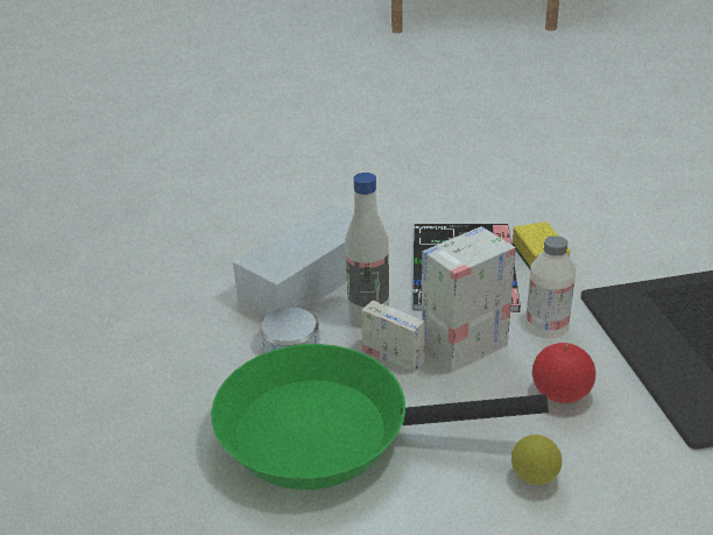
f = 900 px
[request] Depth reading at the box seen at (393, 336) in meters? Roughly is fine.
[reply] roughly 1.2 m
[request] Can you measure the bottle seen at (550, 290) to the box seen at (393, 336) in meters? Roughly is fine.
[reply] roughly 0.2 m
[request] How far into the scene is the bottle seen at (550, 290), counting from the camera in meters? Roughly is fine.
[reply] roughly 1.2 m
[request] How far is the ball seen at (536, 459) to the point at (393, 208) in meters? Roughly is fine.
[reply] roughly 0.7 m
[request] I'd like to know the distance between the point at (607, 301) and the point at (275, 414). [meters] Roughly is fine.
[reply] roughly 0.5 m
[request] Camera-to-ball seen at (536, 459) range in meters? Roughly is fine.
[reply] roughly 1.0 m
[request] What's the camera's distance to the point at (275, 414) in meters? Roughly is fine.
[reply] roughly 1.2 m
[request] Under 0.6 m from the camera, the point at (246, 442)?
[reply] no
